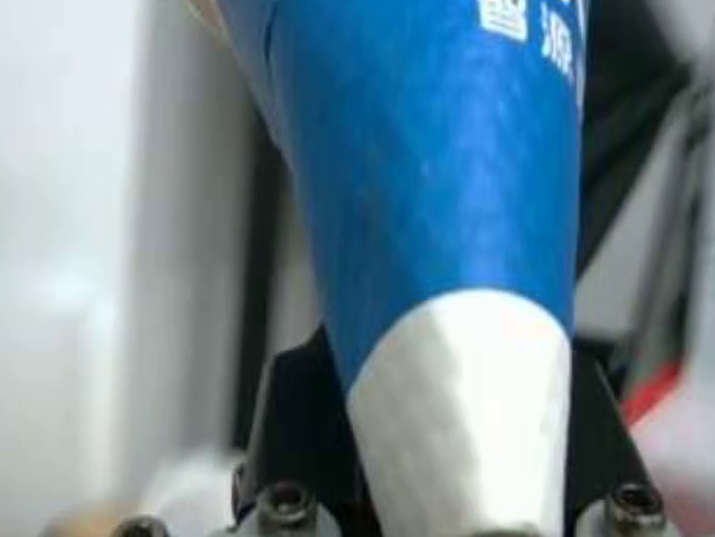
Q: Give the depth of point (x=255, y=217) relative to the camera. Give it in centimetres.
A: 86 centimetres.
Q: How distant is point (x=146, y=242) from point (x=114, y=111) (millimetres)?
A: 106 millimetres.
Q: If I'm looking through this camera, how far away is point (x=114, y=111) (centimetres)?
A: 75 centimetres.
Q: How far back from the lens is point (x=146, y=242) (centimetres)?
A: 79 centimetres.
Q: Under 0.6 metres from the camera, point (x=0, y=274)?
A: No.
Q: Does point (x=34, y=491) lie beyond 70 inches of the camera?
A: No.
